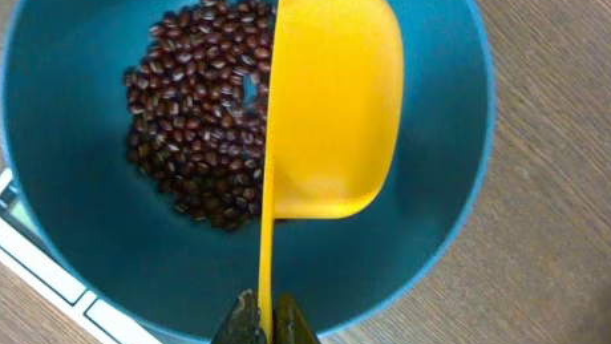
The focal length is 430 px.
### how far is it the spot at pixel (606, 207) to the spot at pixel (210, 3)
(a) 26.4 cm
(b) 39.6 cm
a

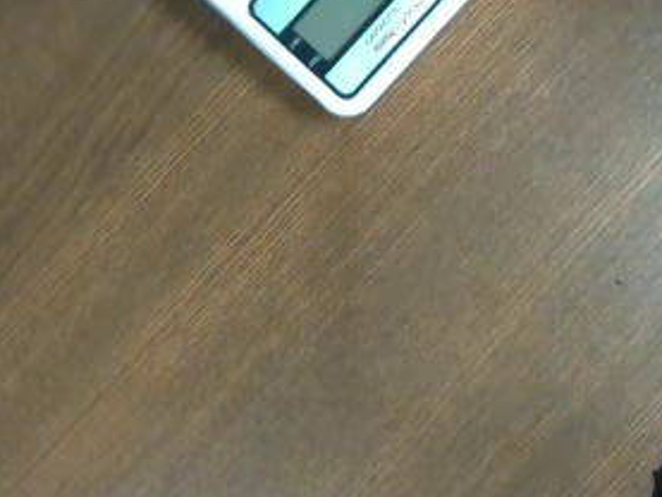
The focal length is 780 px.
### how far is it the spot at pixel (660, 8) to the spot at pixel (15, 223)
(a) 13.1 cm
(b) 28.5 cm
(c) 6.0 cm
b

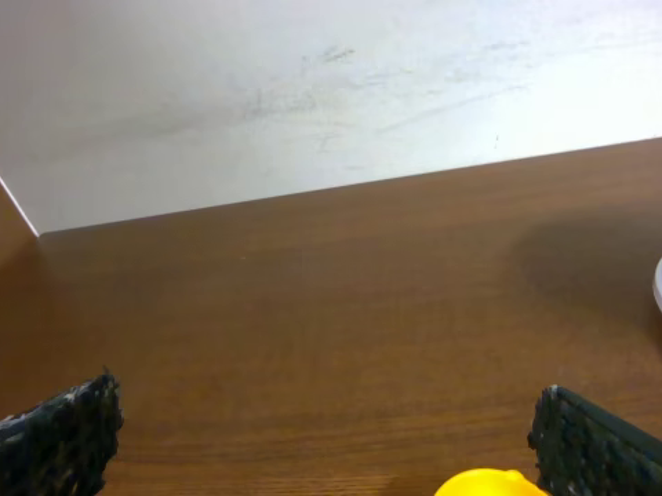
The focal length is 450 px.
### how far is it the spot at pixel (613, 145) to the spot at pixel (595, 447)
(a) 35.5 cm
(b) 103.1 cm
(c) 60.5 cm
c

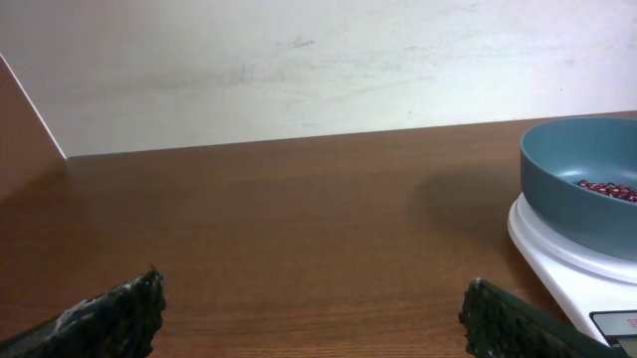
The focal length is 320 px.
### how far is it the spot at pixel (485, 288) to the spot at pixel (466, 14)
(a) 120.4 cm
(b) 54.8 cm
b

